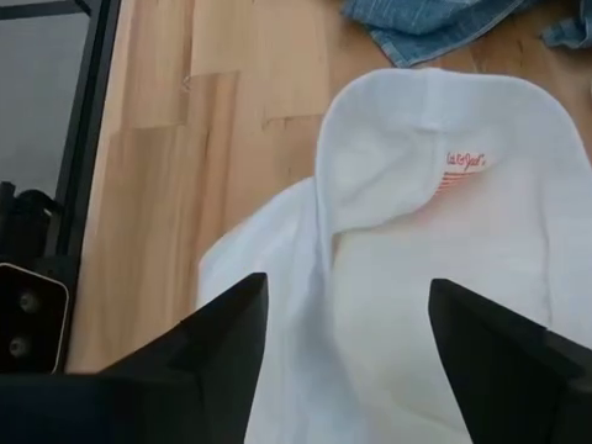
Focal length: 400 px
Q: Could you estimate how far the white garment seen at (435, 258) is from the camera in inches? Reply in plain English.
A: Close to 6.7 inches.
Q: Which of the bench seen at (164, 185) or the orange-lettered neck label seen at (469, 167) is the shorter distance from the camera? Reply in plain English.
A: The orange-lettered neck label, it seems.
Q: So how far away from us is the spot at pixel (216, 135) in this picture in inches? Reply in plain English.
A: That's 9.3 inches.
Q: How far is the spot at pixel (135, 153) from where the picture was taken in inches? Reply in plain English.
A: Estimated at 9.3 inches.
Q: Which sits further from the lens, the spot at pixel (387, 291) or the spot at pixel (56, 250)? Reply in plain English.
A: Probably the spot at pixel (56, 250).
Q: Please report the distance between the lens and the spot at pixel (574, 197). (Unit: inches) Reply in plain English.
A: That's 6.1 inches.
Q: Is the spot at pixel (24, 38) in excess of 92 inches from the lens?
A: No.
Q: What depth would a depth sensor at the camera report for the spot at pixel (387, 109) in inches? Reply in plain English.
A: The spot at pixel (387, 109) sits about 6.2 inches away.
